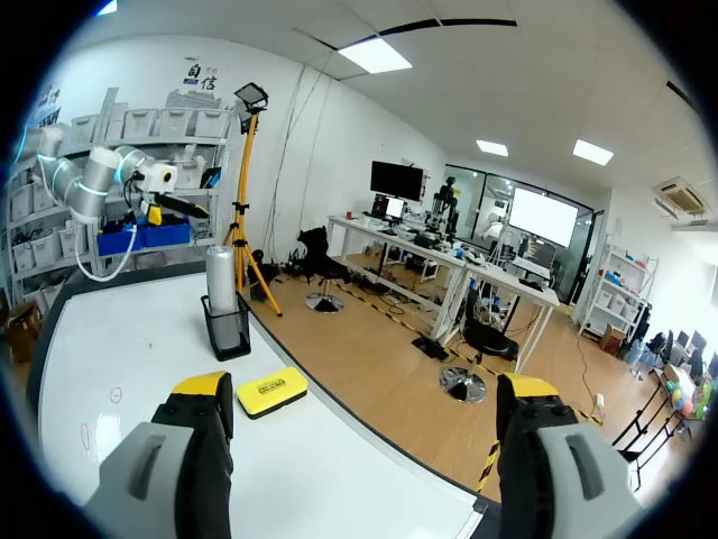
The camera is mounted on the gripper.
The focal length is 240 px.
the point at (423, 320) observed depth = 8 feet
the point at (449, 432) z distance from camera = 4 feet
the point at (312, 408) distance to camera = 1 foot
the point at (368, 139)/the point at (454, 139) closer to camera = the point at (368, 139)
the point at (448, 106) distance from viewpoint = 9 feet
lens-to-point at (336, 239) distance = 12 feet
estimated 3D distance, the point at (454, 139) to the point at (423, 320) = 13 feet
